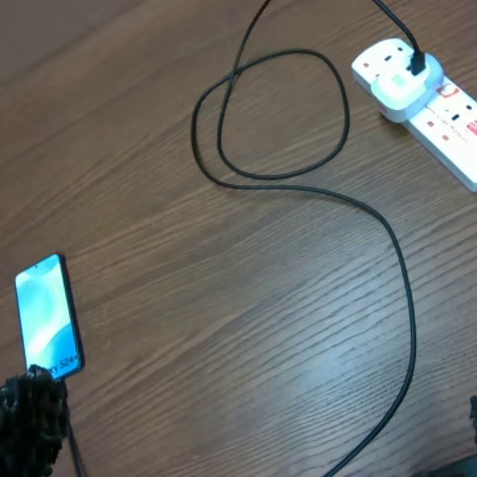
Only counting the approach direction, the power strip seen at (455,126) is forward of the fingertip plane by 0.369 m.
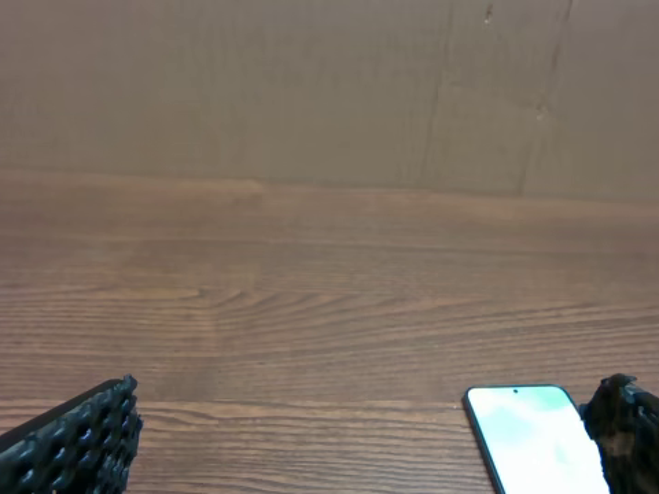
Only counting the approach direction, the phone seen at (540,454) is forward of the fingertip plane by 0.117 m.
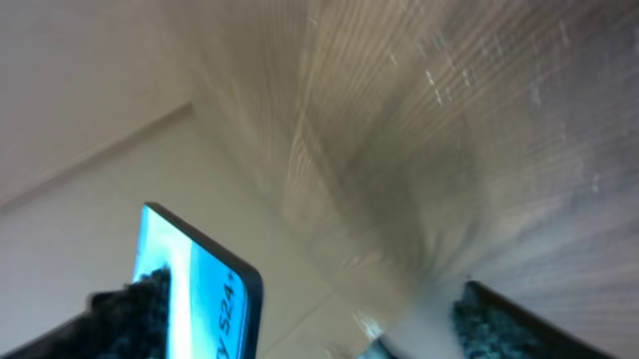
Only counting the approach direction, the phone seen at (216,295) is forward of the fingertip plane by 0.026 m.
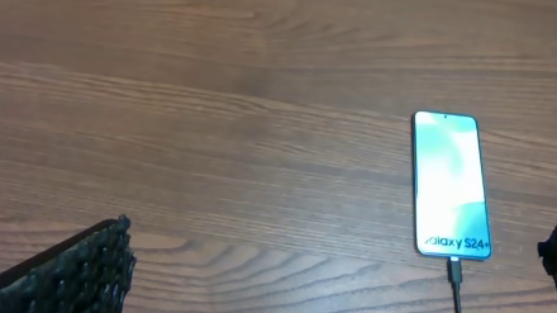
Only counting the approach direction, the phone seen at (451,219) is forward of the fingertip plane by 0.251 m.
